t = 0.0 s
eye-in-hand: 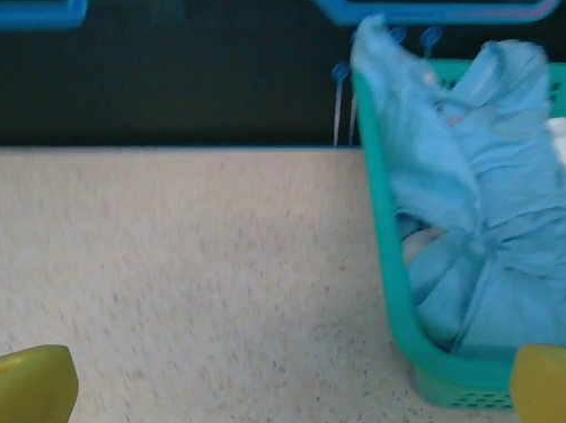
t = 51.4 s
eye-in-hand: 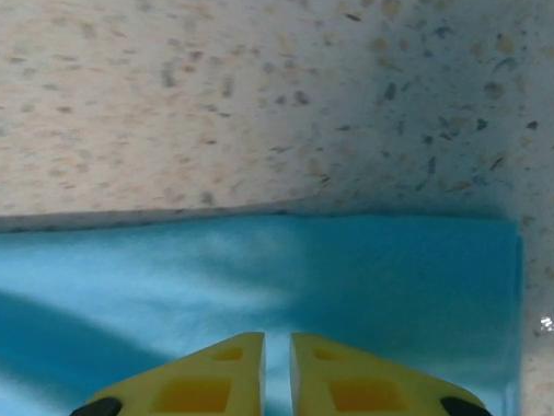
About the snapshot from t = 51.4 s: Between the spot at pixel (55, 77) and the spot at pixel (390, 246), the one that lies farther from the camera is the spot at pixel (55, 77).
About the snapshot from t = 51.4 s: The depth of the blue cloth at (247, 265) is 104 millimetres.
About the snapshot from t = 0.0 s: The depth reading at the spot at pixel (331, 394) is 299 millimetres.
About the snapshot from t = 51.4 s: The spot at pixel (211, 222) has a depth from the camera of 109 millimetres.
